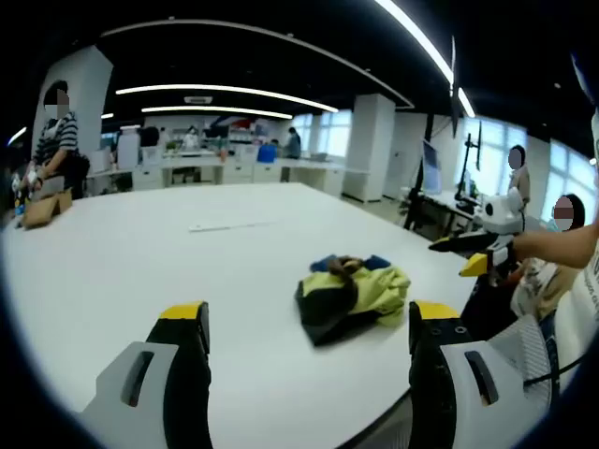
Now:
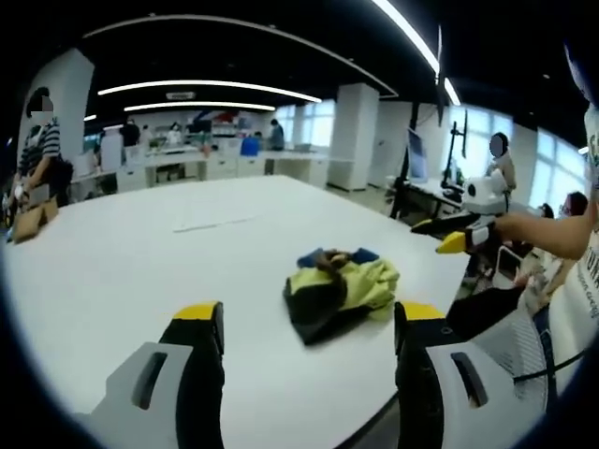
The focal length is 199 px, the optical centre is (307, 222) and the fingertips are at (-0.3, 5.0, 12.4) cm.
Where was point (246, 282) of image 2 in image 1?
[257, 283]
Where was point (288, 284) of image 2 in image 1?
[300, 287]
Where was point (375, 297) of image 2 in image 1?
[385, 303]
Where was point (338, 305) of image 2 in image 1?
[348, 309]
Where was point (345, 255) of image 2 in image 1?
[358, 261]
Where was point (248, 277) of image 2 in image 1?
[260, 279]
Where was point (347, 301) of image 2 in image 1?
[357, 305]
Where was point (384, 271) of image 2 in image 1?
[395, 278]
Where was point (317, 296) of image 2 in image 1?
[329, 298]
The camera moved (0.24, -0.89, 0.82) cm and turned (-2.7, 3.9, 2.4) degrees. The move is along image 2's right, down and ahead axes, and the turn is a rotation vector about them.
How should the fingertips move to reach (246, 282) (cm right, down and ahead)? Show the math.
Same point in image 1: (257, 283)
Lens distortion: small
With the camera's turn undone = (257, 283) rotated by (2.7, -3.9, -2.4) degrees = (246, 276)
Shift in y = 276 − 282 = -6 px, too small to triangulate
Estimated depth ≈ 34.7 cm
Right of the camera ≈ -11.4 cm
Down from the camera ≈ 11.2 cm
From the fingertips = (right, down, depth) − fingertips = (-11.4, 11.2, 34.7) − (-0.3, 5.0, 12.4) = (-11.1, 6.2, 22.3) cm
Between the fingers? no
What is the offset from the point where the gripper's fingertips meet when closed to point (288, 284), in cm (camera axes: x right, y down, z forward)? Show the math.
Same point in image 1: (300, 287)
Lens distortion: small
With the camera's turn undone = (300, 287) rotated by (2.7, -3.9, -2.4) degrees = (289, 278)
Shift in y = 278 − 284 = -6 px, too small to triangulate
Estimated depth ≈ 33.5 cm
Right of the camera ≈ -3.3 cm
Down from the camera ≈ 11.0 cm
From the fingertips = (right, down, depth) − fingertips = (-3.3, 11.0, 33.5) − (-0.3, 5.0, 12.4) = (-3.0, 6.0, 21.1) cm
Between the fingers? no
